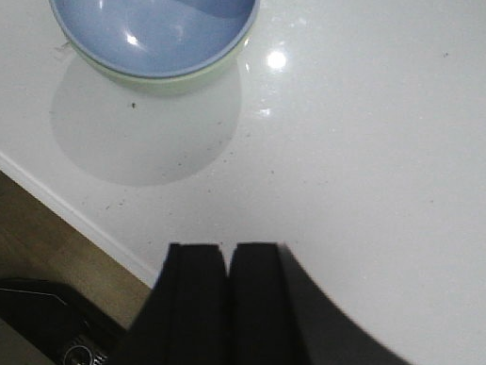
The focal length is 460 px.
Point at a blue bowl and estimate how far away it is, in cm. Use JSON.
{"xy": [153, 8], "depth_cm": 35.9}
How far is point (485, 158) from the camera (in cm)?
33.5
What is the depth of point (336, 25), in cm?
37.6
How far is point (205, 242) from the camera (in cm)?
31.1
